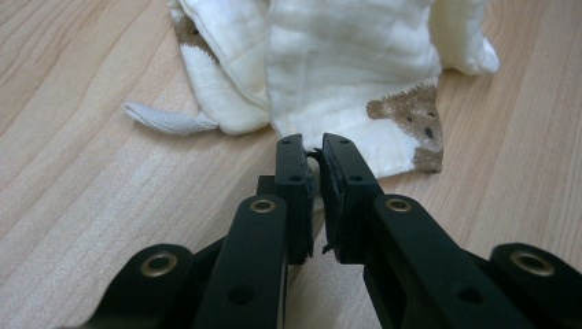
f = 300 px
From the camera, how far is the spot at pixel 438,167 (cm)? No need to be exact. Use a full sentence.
Measured from the camera, the spot at pixel 438,167 is 12 cm away.

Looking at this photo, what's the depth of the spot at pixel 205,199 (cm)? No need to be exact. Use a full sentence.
Measured from the camera, the spot at pixel 205,199 is 10 cm away.

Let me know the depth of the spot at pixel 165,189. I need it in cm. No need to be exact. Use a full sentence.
The distance from the camera to the spot at pixel 165,189 is 10 cm.

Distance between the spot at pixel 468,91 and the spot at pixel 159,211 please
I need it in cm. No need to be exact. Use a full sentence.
The distance from the spot at pixel 468,91 to the spot at pixel 159,211 is 15 cm.

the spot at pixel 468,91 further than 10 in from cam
Nope

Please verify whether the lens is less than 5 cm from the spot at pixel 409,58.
Nope

